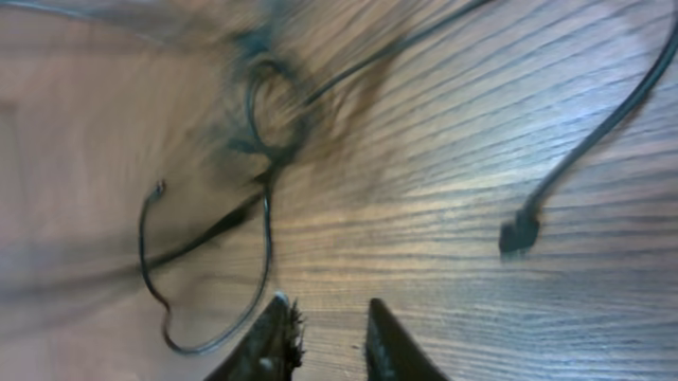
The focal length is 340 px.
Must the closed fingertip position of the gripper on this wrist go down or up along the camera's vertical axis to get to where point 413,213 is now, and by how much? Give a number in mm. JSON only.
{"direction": "up", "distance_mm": 20}

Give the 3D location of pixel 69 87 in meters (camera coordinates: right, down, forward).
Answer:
(-0.427, -0.163, 0.545)

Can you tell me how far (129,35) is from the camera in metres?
0.405

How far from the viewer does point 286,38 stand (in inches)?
9.99

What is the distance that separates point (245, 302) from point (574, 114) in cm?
28.1

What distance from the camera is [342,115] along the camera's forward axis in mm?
229

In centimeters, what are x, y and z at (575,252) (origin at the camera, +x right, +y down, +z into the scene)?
(11.0, 2.9, 15.7)

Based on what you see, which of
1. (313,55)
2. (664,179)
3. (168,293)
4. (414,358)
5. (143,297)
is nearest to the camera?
(414,358)

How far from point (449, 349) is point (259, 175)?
0.187 m

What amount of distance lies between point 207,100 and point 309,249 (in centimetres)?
17.5

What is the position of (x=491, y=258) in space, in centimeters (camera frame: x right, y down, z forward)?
(8.1, 3.7, 17.9)

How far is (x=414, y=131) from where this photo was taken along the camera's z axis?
0.199 metres

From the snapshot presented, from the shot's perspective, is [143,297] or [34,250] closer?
[143,297]

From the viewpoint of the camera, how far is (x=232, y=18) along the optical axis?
0.947ft

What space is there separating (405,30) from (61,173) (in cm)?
66.6

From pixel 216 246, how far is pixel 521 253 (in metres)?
0.262

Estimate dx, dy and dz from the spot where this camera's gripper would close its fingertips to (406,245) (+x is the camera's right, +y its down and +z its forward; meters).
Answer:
(0.043, -0.001, 0.113)

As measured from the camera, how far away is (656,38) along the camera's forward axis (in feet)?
0.443

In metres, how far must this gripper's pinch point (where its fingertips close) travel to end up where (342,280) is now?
0.148

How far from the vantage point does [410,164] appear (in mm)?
202

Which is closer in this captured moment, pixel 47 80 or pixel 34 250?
pixel 47 80

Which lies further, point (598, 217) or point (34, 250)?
point (34, 250)

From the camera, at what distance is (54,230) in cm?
65.8

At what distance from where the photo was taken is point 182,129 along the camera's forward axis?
35.0cm

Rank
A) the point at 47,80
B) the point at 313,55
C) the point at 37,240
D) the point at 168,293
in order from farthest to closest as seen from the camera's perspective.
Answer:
1. the point at 37,240
2. the point at 47,80
3. the point at 168,293
4. the point at 313,55

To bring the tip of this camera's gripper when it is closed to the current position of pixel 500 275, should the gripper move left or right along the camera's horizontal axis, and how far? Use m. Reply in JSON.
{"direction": "right", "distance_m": 0.085}
